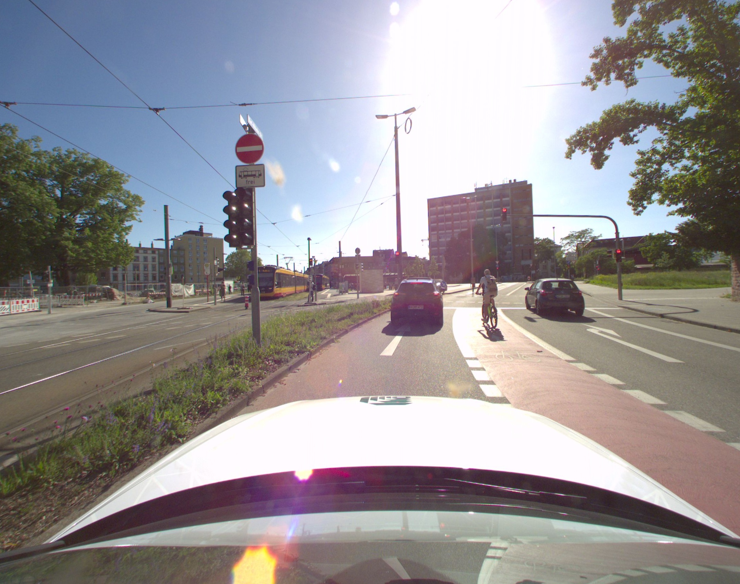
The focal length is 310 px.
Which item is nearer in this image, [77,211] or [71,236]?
[71,236]

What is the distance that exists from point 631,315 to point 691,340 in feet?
16.7

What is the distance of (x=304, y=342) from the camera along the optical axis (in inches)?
258

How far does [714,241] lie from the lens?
1431 centimetres

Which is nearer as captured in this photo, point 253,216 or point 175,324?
point 253,216

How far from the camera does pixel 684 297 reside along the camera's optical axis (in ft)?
56.5

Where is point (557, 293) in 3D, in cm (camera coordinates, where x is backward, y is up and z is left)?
(-1203, -5, -745)

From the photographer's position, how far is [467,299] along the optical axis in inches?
851

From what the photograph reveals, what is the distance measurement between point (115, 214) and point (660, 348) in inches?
2367

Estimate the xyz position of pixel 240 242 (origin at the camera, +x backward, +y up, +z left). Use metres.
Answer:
(-5.96, 0.93, 2.47)

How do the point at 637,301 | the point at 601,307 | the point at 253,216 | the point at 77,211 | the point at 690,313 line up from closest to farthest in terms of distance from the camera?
1. the point at 253,216
2. the point at 690,313
3. the point at 601,307
4. the point at 637,301
5. the point at 77,211

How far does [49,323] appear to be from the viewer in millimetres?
16257

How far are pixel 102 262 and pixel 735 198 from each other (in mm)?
62773

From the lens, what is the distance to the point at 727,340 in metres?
7.09

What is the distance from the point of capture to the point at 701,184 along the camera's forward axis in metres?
12.5

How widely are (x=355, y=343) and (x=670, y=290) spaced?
28.1 metres

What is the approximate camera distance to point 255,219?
6.03m

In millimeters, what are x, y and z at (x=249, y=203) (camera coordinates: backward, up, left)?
(-5830, 1657, 2250)

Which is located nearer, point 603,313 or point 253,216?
point 253,216

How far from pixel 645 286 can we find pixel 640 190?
17965 mm

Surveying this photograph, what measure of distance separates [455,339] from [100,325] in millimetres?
15287

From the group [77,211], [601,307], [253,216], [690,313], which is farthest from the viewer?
[77,211]

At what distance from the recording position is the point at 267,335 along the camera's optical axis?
23.7ft
